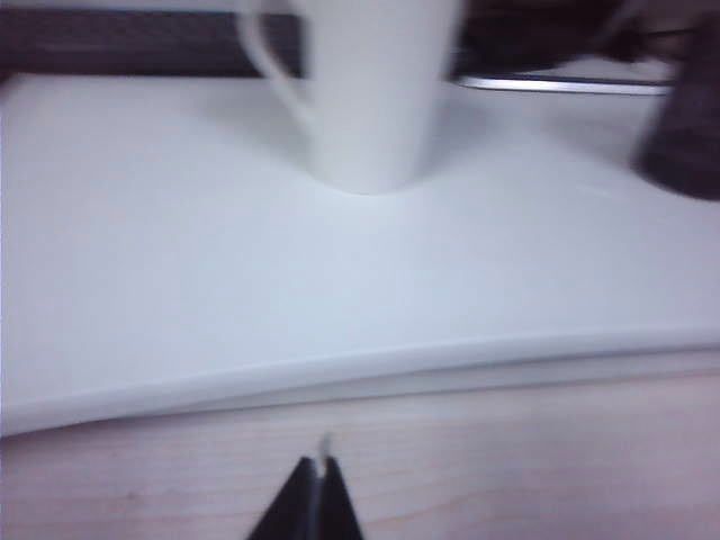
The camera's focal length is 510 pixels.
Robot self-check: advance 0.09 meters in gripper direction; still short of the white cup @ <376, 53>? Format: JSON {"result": true}
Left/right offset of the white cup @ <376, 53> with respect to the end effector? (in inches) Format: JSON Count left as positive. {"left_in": -0.4}
